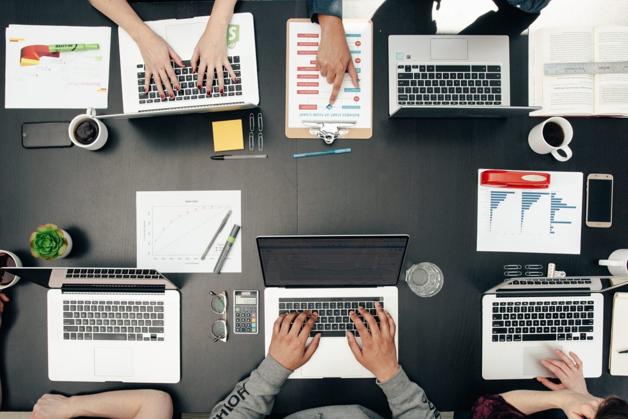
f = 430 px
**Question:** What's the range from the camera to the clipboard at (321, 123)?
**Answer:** 1101 mm

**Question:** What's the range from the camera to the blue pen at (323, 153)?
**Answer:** 1122 mm

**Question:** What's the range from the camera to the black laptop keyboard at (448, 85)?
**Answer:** 1108 mm

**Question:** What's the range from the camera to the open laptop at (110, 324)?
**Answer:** 1105 mm

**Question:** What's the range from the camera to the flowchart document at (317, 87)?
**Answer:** 1115 mm

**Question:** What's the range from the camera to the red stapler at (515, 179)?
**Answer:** 1086 mm

